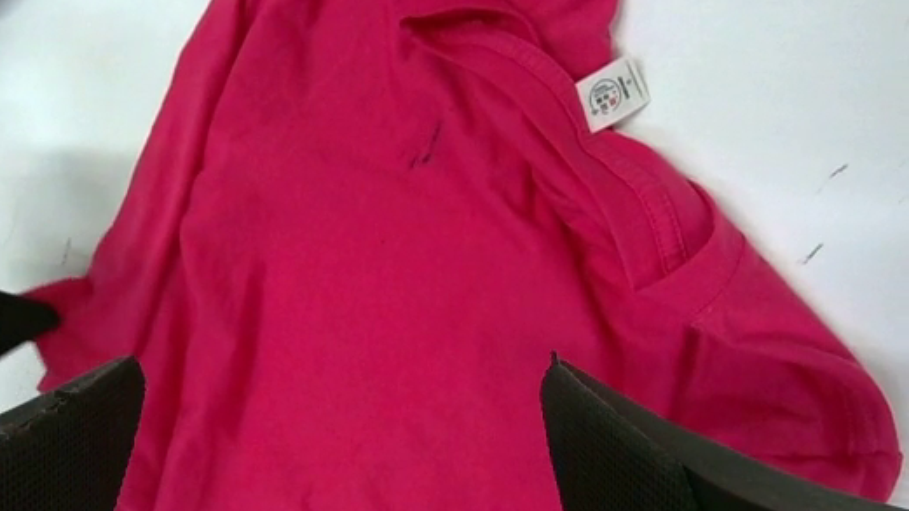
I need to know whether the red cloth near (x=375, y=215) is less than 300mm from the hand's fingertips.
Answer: Yes.
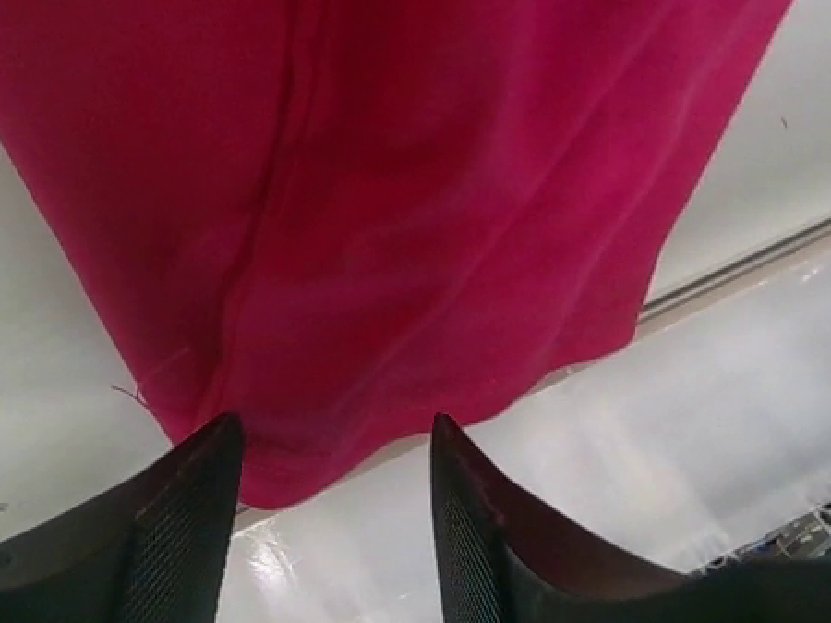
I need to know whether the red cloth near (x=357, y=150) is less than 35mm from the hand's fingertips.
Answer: No.
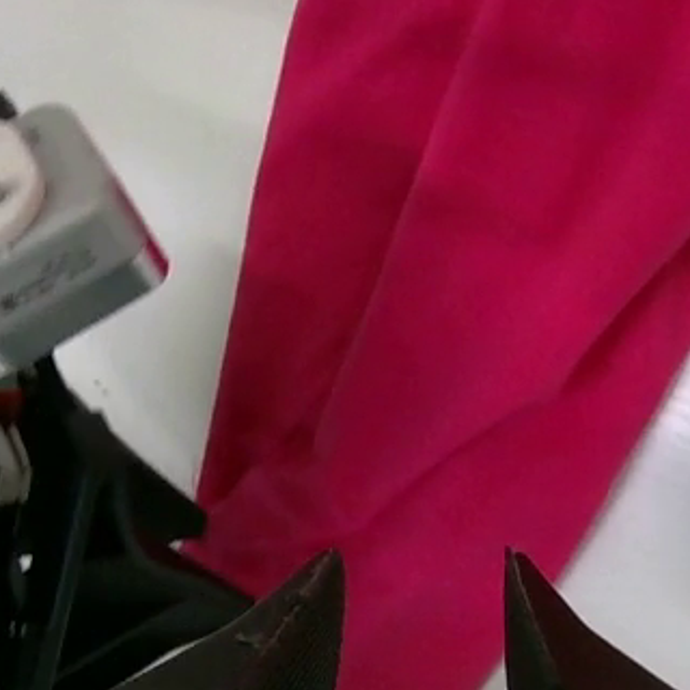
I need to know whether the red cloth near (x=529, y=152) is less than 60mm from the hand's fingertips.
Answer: No.
